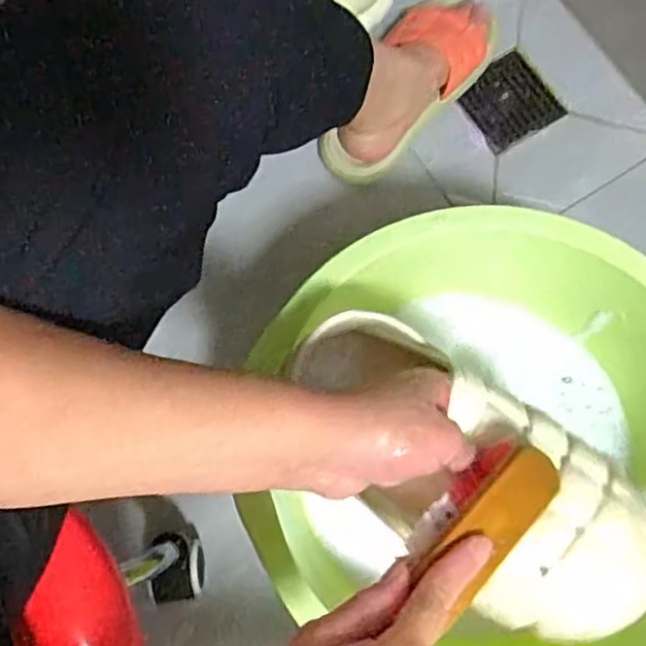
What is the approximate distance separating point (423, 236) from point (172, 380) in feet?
0.923

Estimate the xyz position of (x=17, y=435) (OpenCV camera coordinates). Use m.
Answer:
(-0.126, 0.047, 0.284)

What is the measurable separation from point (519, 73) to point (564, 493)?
0.555m

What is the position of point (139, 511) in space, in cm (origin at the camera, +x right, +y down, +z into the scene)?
(-18.0, 18.5, 67.6)

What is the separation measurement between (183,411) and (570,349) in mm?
436

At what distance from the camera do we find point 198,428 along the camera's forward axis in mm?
325

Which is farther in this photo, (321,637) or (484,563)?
(484,563)

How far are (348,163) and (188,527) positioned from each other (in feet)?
1.284

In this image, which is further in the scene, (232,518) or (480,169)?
(480,169)

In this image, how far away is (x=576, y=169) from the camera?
755 millimetres

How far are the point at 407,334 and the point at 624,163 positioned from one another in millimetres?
444

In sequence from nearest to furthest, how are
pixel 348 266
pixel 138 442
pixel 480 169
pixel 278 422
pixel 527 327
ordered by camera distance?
1. pixel 138 442
2. pixel 278 422
3. pixel 348 266
4. pixel 527 327
5. pixel 480 169

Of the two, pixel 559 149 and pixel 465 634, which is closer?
pixel 465 634

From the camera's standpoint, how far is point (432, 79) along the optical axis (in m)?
0.687

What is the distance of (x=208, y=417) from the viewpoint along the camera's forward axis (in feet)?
1.075

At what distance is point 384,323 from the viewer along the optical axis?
0.463 metres

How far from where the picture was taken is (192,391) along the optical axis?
1.070 feet

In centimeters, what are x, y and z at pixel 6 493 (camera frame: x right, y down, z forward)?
(-13.7, 7.4, 29.8)

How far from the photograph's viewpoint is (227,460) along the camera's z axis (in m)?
0.333

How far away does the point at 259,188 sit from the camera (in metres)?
0.702

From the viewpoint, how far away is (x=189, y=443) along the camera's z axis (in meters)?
0.323

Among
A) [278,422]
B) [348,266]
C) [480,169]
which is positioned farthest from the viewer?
[480,169]

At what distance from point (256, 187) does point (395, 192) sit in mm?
149
